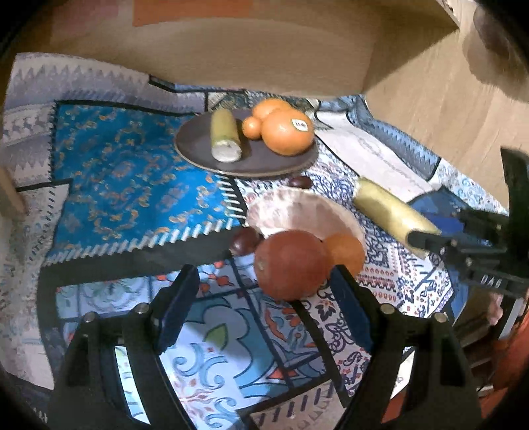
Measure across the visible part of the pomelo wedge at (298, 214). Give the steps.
Physical size ≈ 10.4 cm
Endpoints: (248, 207), (358, 223)
Size in the image = √((358 - 248)² + (223 - 207)²) = 111 px
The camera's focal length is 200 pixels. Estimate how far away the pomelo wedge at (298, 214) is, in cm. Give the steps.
Depth = focal length · physical size / size in the image = 200 · 10.4 / 111 = 18.7 cm
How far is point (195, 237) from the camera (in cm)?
16.6
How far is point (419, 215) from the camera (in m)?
0.164
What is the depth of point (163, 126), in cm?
27.5
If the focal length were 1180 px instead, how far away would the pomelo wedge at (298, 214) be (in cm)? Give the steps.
Depth = focal length · physical size / size in the image = 1180 · 10.4 / 111 = 110.6 cm
